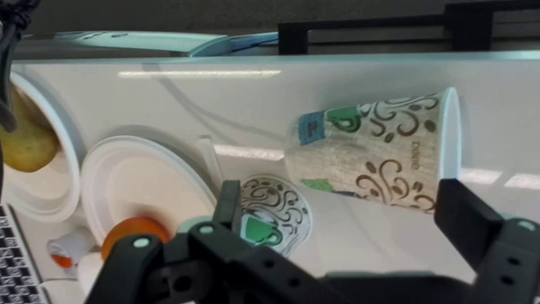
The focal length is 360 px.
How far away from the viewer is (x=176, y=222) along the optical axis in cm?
45.2

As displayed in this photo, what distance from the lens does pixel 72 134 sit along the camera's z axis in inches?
18.29

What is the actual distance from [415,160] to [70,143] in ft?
1.356

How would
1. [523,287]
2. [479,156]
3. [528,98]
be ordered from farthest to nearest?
[479,156], [528,98], [523,287]

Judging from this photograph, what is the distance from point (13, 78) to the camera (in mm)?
447

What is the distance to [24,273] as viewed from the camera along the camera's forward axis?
647mm

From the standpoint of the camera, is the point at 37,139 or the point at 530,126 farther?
the point at 37,139

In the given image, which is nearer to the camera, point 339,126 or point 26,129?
point 339,126

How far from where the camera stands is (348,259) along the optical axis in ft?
1.214

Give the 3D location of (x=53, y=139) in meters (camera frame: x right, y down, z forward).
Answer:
(-0.277, -0.016, 0.470)

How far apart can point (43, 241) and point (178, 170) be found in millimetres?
359

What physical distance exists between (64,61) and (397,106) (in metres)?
0.382

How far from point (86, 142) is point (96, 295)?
0.431 meters

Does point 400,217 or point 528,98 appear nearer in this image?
point 528,98

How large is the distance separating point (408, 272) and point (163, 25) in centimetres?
136.3

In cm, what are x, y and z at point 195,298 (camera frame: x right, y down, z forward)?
(-2.4, 4.7, 11.7)

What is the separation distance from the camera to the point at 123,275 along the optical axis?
94 mm

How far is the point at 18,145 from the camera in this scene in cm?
43.9

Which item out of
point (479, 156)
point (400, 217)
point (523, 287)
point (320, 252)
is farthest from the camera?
point (320, 252)

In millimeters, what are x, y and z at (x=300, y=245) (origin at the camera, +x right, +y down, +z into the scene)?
(33, 99, 388)

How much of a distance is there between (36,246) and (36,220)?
0.195 ft

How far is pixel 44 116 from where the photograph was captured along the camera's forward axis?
0.463 m

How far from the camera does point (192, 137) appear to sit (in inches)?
15.42
